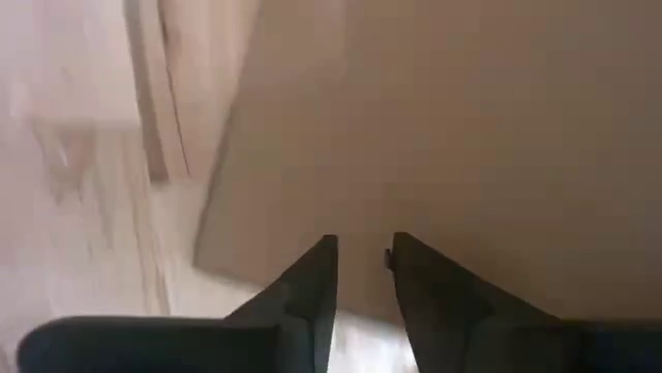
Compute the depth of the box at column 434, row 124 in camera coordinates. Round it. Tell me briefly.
12 cm.
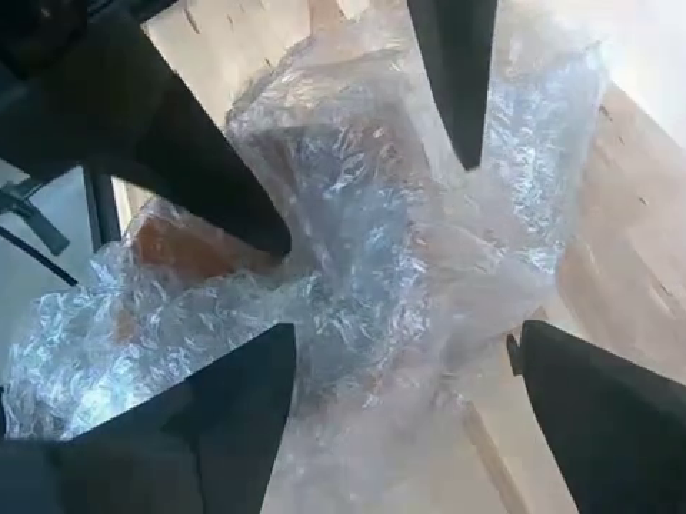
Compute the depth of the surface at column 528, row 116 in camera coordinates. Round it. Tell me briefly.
20 cm.
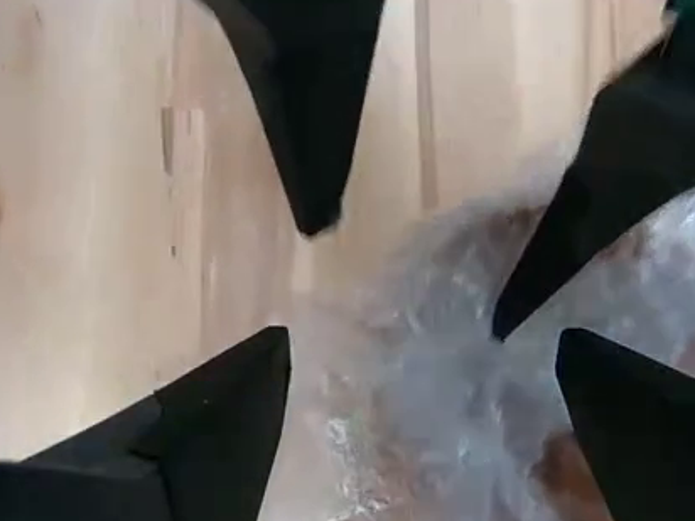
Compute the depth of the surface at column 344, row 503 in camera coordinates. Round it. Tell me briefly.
21 cm.
